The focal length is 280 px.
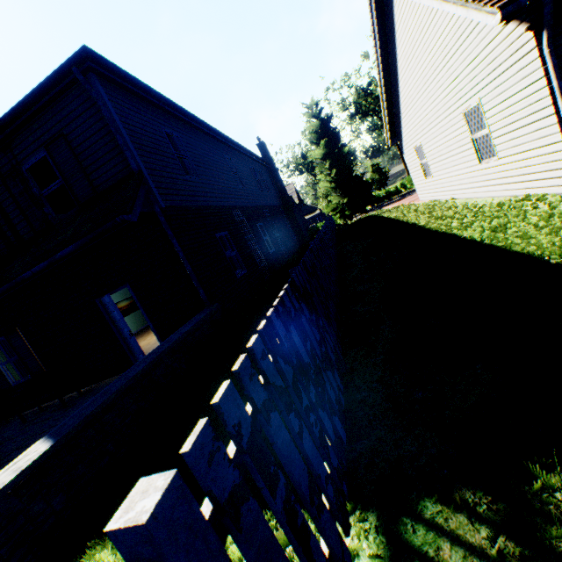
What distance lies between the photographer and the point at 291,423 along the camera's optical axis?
1433 mm

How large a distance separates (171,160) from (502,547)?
9.41m

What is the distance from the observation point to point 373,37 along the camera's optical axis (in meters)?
10.4

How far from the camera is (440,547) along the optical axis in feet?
4.79

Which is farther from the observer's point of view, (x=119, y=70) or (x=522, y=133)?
(x=119, y=70)

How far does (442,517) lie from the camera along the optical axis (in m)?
1.58

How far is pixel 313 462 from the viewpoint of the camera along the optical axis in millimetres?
1490

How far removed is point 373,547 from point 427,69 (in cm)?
1138

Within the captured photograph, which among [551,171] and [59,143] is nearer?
[551,171]

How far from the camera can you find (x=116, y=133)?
643 centimetres

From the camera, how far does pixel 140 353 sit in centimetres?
738

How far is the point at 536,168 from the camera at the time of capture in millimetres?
5945

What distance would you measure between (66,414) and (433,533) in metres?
8.45

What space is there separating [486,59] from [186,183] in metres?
7.91

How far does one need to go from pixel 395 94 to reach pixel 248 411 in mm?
14719

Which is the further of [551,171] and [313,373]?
[551,171]

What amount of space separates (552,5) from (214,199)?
8814 millimetres

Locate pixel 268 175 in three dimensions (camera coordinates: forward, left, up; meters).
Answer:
(21.67, 0.98, 8.16)

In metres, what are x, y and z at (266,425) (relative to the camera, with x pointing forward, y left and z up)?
(1.21, 0.06, -0.62)

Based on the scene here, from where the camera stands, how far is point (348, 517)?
162 cm

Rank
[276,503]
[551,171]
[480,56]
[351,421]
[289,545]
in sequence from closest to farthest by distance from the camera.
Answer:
[276,503]
[289,545]
[351,421]
[551,171]
[480,56]

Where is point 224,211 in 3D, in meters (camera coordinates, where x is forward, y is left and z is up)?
(10.46, 2.11, 2.60)

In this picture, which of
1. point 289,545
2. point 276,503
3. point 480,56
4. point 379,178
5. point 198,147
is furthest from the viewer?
point 379,178
